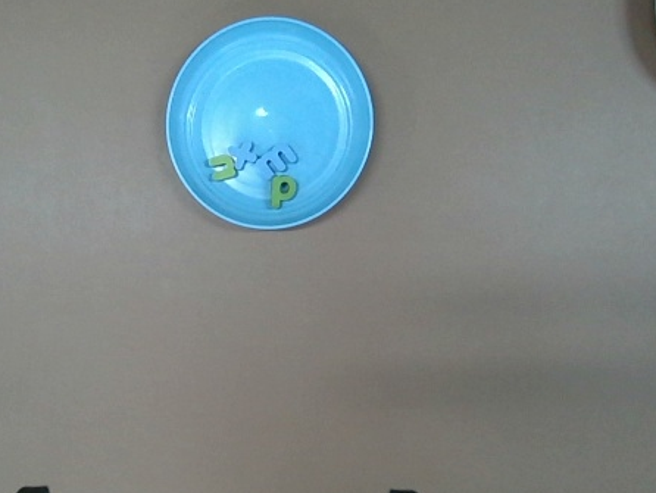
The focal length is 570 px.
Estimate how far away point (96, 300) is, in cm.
60.5
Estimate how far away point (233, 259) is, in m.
0.591
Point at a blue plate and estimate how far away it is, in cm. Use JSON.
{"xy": [271, 112], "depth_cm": 56.6}
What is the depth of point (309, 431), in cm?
61.0
